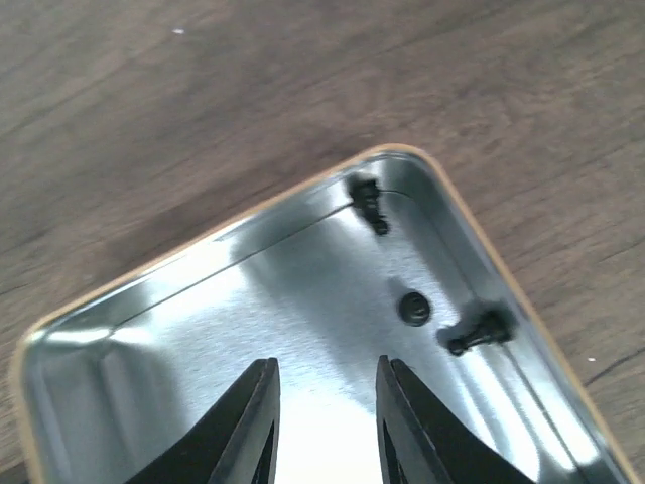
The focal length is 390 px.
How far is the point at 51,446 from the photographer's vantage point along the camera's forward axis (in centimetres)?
14.6

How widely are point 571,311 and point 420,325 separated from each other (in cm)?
7.0

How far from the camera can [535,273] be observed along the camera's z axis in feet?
0.61

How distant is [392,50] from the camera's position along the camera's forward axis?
0.735 ft

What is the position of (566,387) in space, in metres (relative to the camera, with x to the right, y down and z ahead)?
(0.085, 0.050, 0.135)

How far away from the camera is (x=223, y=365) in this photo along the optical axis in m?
0.19

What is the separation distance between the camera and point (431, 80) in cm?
21.7

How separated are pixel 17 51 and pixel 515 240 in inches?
12.98

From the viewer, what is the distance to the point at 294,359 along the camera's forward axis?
191 millimetres

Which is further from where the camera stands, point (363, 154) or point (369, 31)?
point (369, 31)

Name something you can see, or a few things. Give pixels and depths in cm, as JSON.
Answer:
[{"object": "tin", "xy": [141, 323], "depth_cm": 20.5}]

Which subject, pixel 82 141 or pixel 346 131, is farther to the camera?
pixel 82 141

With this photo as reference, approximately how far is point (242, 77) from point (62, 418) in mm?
194

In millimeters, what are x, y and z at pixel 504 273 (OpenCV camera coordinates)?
(64, 11, 137)

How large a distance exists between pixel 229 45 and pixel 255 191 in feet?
0.32

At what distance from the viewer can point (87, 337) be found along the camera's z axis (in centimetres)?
18.3

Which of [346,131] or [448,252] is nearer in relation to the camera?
[448,252]

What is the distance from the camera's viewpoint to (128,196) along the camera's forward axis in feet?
0.73
